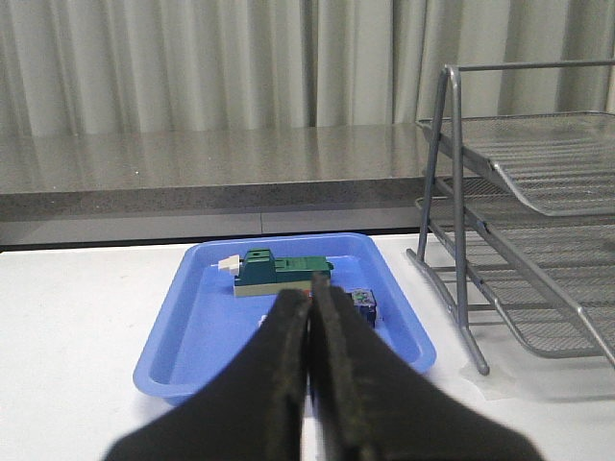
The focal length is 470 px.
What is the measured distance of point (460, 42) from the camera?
128.9 cm

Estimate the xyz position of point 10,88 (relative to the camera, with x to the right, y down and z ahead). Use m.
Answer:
(-0.785, -0.317, 1.250)

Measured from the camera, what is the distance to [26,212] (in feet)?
2.40

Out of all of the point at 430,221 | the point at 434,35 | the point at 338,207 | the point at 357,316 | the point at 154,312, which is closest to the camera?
the point at 357,316

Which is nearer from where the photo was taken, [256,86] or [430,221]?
[430,221]

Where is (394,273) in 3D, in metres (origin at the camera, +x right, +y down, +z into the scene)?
(0.115, 0.086, 0.630)

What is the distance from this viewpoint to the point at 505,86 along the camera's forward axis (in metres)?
1.30

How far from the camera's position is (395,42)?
1246 millimetres

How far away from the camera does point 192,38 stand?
3.921 ft

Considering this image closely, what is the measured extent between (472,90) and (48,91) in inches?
44.73

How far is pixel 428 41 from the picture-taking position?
123.2cm

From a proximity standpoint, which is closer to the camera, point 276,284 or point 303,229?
point 276,284

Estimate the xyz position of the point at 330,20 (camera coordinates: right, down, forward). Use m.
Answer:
(0.055, -0.483, 1.211)

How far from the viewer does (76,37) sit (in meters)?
1.19

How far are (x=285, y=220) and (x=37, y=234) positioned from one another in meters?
0.39

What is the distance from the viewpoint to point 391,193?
29.34 inches

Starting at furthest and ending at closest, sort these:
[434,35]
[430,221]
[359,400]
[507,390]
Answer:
[434,35] → [430,221] → [507,390] → [359,400]

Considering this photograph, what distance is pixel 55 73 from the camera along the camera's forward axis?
1248 mm

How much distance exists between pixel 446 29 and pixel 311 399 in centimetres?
130.1

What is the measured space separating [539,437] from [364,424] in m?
0.37

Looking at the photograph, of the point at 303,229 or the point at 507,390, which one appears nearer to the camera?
the point at 507,390

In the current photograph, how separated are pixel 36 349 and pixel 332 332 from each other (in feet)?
1.67

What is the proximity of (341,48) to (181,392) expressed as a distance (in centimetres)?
106.8
